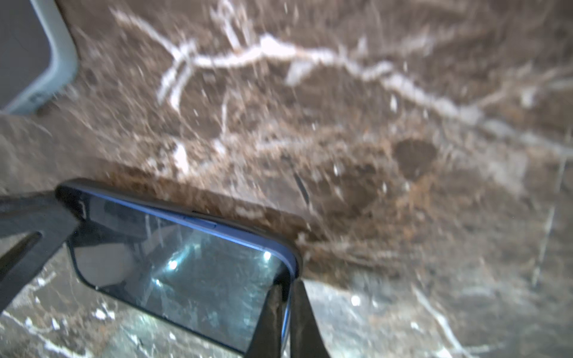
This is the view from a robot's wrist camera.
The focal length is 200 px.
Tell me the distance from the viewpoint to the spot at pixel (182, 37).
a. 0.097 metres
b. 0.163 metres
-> a.
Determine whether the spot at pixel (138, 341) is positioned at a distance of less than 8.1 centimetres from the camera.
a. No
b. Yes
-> a.
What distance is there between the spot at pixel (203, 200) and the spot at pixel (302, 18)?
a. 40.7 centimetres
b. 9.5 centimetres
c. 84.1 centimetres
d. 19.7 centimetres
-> b.
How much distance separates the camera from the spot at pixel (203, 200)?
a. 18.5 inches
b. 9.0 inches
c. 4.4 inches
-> c.
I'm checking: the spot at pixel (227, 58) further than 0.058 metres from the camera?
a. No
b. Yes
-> b.
